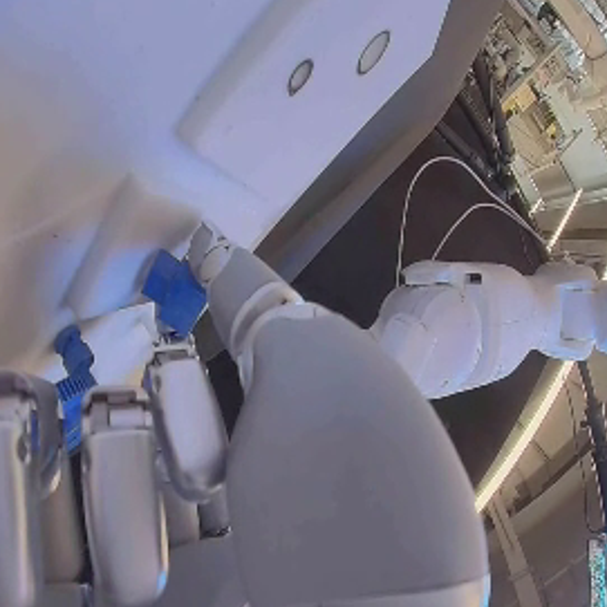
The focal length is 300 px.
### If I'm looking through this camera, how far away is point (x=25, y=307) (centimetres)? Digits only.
7.4

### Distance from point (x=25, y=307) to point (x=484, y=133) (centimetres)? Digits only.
81.7

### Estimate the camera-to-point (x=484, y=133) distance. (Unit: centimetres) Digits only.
61.9

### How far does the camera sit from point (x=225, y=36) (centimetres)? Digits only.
7.5

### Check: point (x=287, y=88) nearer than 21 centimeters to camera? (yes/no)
Yes.

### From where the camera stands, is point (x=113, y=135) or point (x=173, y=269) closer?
point (x=113, y=135)

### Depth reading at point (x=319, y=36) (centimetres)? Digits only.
9.3

